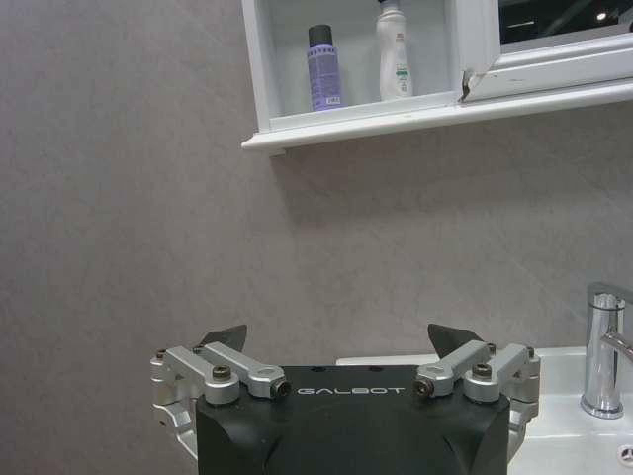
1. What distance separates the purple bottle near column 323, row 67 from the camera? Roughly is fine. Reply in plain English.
That's 561 millimeters.
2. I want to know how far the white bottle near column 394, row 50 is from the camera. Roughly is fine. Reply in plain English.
About 566 millimeters.
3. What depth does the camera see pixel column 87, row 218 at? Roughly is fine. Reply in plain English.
708 millimeters, roughly.
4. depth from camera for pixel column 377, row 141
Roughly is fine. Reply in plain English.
Maybe 597 millimeters.
